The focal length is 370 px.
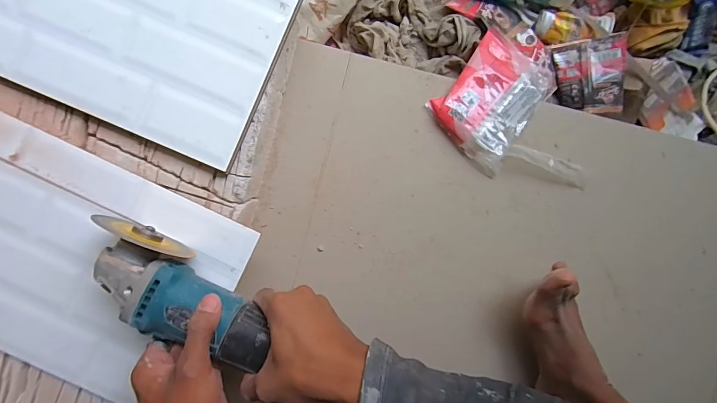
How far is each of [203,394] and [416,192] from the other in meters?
0.34

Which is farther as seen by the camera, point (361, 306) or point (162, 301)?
point (361, 306)

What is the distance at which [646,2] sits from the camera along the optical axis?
50.6cm

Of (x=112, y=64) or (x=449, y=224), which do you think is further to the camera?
(x=449, y=224)

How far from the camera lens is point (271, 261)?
0.50 m

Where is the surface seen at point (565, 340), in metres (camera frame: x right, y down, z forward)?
(0.238, 0.160, 0.423)

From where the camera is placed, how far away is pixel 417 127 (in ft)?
1.66

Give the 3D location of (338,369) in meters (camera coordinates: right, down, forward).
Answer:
(-0.016, 0.138, 0.302)

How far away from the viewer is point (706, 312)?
0.50 m

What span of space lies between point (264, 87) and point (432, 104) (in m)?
0.22

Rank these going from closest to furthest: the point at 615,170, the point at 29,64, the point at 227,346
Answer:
1. the point at 227,346
2. the point at 29,64
3. the point at 615,170

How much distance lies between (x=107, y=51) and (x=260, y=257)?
0.30 m

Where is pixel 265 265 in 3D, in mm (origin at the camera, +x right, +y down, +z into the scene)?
(-127, 87, 502)

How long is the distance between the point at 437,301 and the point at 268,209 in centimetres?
26.4

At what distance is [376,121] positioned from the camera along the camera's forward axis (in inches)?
19.90

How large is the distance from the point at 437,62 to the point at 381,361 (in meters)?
0.41

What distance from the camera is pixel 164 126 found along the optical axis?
1.348 ft

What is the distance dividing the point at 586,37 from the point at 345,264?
0.47m

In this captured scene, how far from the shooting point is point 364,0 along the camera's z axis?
1.737 feet

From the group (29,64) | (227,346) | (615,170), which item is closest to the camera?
(227,346)

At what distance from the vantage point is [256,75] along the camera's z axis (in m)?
0.41

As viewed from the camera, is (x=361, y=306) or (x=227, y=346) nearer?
(x=227, y=346)

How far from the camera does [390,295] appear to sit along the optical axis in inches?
19.90
